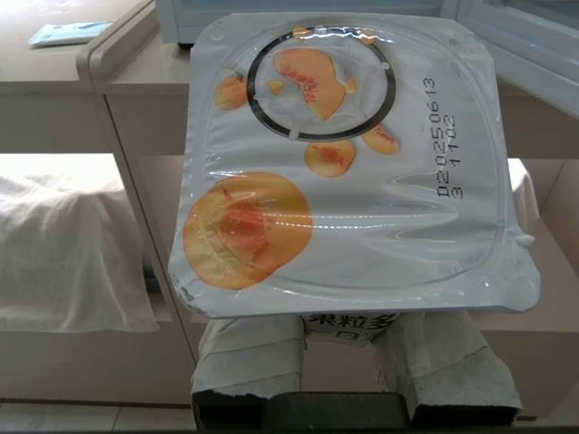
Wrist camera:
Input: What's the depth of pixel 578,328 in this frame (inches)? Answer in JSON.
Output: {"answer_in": 31.4}
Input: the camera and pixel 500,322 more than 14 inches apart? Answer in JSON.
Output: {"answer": true}
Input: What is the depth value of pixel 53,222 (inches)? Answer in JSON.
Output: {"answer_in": 31.4}
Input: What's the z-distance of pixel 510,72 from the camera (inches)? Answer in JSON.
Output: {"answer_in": 15.9}
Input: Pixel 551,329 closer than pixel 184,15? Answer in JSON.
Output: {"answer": false}
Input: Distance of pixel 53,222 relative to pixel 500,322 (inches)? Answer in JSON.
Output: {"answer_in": 35.0}
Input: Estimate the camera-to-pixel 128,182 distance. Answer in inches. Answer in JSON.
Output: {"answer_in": 23.6}
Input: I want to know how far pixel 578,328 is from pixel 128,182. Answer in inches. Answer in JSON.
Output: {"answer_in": 34.2}
